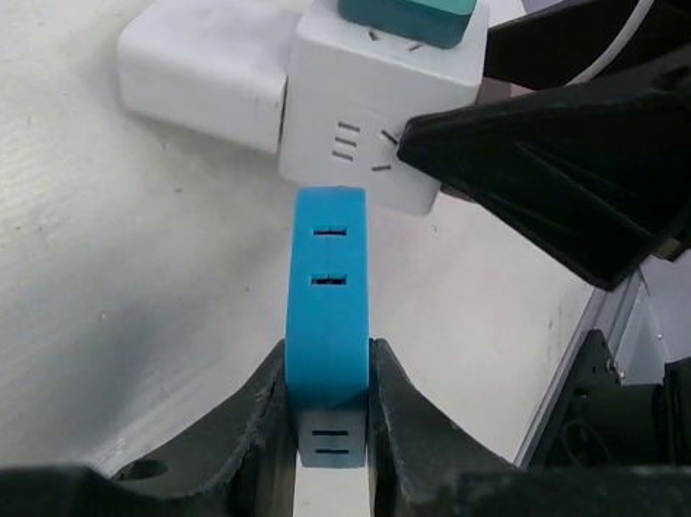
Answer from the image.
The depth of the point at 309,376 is 11 cm.
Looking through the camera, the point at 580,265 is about 18 cm away.
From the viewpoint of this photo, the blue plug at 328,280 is 12 cm away.
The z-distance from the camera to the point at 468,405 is 35 cm.
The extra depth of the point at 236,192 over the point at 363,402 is 13 cm.
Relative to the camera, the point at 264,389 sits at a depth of 11 cm.
